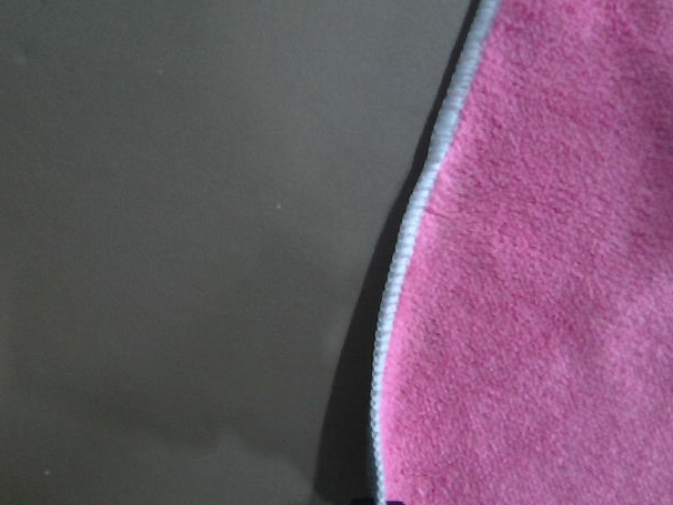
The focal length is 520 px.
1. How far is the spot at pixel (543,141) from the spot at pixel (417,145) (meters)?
0.042 m
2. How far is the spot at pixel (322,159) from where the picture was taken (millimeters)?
165 mm
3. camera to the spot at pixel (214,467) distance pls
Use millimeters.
169 mm
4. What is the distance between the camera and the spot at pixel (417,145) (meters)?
0.167 m
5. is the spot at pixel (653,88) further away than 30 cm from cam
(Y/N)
N
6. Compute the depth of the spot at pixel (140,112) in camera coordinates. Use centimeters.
15.9 cm
